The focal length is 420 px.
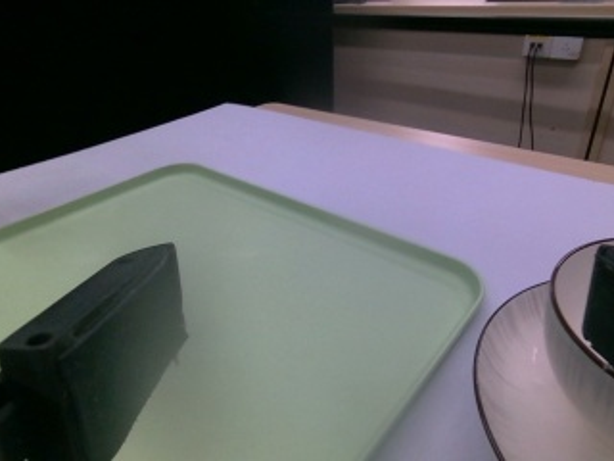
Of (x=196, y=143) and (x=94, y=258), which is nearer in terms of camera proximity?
(x=94, y=258)

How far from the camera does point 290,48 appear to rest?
55.05 inches

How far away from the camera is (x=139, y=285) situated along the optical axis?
0.074m

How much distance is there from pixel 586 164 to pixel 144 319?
56.0 cm

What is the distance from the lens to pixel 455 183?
1.371 feet

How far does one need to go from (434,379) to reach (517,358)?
0.149ft

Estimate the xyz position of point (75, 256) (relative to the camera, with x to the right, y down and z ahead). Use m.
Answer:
(-0.190, 0.021, 0.362)

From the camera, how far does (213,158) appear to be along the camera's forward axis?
1.757 feet

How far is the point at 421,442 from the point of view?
194 mm

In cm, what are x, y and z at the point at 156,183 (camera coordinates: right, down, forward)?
(-16.4, -5.2, 47.4)

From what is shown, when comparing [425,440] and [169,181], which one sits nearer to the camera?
[425,440]

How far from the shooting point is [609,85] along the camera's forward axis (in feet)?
3.952

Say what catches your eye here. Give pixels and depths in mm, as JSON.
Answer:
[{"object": "tray", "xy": [256, 289], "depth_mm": 301}, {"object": "bowl", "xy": [576, 279], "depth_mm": 184}]

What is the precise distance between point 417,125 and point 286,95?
610mm

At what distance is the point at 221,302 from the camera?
293 millimetres

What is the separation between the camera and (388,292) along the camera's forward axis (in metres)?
0.283

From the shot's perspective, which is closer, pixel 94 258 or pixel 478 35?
pixel 94 258

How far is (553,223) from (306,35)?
1.296m
